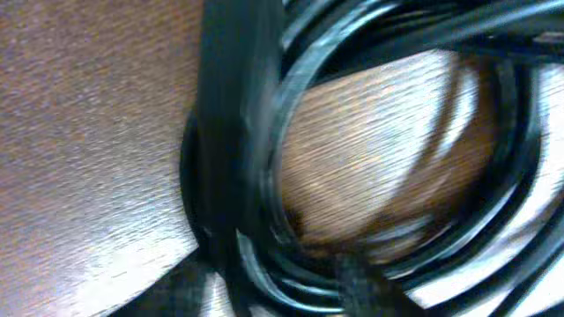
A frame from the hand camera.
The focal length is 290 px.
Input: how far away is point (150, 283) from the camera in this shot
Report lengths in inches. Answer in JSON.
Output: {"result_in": 4.4}
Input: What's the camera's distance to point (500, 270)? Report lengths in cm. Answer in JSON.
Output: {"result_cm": 12.3}
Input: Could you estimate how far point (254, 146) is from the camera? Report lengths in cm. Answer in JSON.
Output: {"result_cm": 8.0}
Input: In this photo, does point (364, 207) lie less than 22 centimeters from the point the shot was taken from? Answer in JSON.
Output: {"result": true}
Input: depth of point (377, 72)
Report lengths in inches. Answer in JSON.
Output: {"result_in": 3.5}
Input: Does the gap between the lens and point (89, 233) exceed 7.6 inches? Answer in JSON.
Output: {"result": false}
